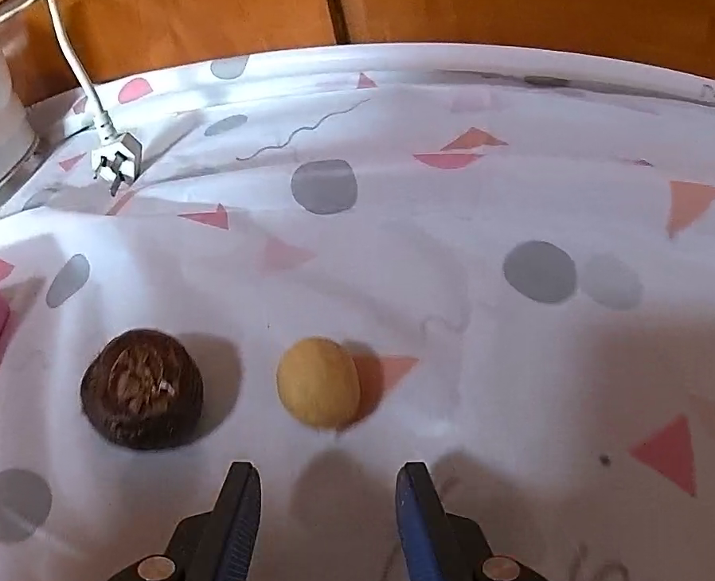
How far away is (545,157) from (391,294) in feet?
0.300

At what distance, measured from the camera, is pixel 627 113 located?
10.03 inches

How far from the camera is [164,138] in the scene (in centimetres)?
32.2

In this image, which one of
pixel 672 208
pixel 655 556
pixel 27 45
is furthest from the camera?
pixel 27 45

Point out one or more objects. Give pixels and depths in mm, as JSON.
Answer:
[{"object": "patterned cloth", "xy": [576, 266], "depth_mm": 184}, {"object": "small yellow fruit", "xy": [318, 383], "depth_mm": 140}]

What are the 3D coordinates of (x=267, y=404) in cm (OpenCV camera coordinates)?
(-3.0, 3.7, 15.7)

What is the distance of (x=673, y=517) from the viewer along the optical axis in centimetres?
11.2

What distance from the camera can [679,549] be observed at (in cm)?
10.4

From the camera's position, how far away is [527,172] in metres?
0.194

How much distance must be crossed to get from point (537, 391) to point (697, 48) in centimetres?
29.2

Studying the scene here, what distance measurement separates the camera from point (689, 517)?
11.0 centimetres

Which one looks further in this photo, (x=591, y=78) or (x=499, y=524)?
(x=591, y=78)

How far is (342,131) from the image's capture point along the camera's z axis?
27.0cm

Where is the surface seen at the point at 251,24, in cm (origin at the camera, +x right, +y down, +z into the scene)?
(-7.8, -20.9, 33.5)

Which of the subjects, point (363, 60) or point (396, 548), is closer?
point (396, 548)

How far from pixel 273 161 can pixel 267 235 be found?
0.063 meters

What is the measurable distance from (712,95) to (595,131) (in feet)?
0.367

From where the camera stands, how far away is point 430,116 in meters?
0.271
